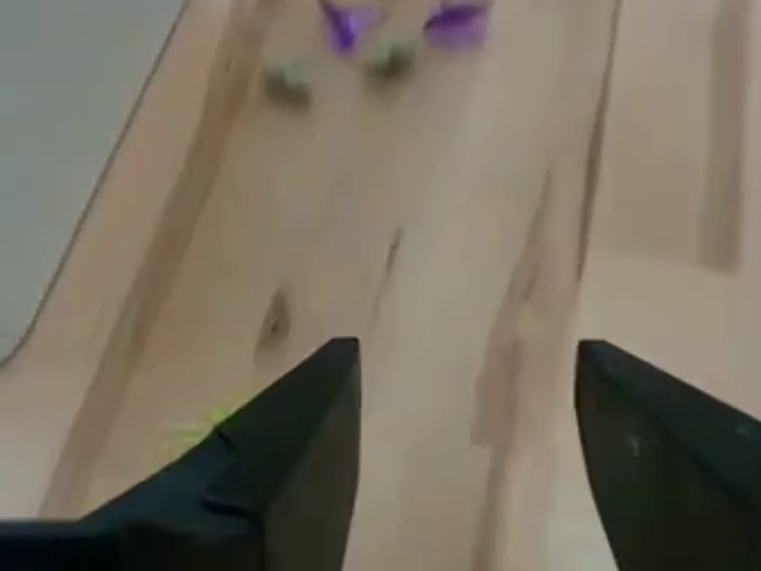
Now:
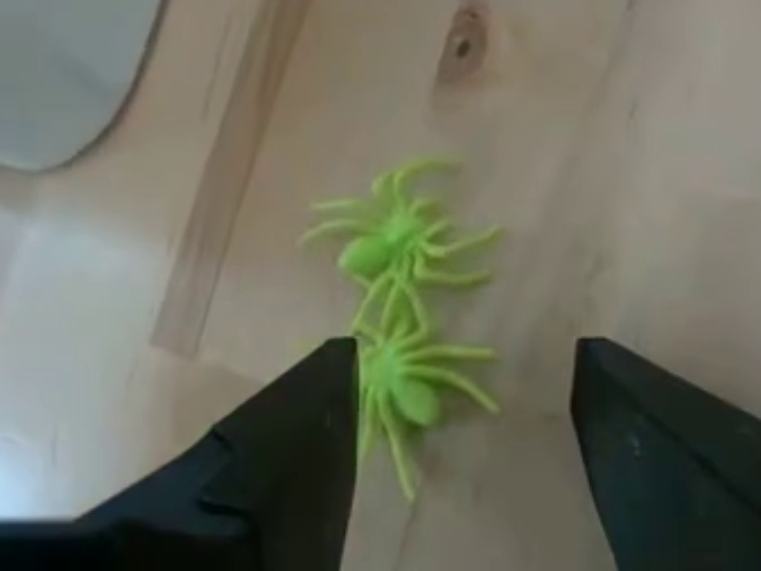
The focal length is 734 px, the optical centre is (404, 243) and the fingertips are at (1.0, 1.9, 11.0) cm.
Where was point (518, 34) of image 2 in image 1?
[309, 321]
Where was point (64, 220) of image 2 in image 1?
out of view
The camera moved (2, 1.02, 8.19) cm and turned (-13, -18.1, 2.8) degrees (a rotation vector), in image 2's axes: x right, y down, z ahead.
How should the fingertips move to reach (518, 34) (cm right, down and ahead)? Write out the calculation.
Match in image 1: (309, 321)
Lens distortion: small
With the camera's turn undone = (309, 321) rotated by (13, 18.1, -2.8) degrees = (544, 151)
Shift in y = 151 - 34 = 117 px
Pixels from centre = 151 - 243 = -92 px
Depth = (focal length * move down - pixels from centre * move ahead) / shift = (734 * 1.02 - (-92) * 8.19) / 117 = (748.68 - (-753.48)) / 117 = 1502.16 / 117 = 12.8 cm
Right of the camera = (x - centre x) * depth / focal length = (518 - 404) * 12.8 / 734 = 2.0 cm
Down from the camera = (y - centre y) * depth / focal length = (34 - 243) * 12.8 / 734 = -3.6 cm
Offset = (right, down, depth) - fingertips = (2.0, -3.6, 12.8) - (1.0, 1.9, 11.0) = (1.0, -5.5, 1.8) cm
Would the fingertips close on that exact spot? no
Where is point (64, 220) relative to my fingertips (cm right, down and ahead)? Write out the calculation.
Match in image 1: out of view, so can't triangulate
Depth: about 15.6 cm
Right of the camera = (x - centre x) * depth / focal length = (64 - 404) * 15.6 / 734 = -7.2 cm
Down from the camera = (y - centre y) * depth / focal length = (220 - 243) * 15.6 / 734 = -0.5 cm
Offset = (right, down, depth) - fingertips = (-7.2, -0.5, 15.6) - (1.0, 1.9, 11.0) = (-8.2, -2.4, 4.6) cm
Would the fingertips close on that exact spot? no
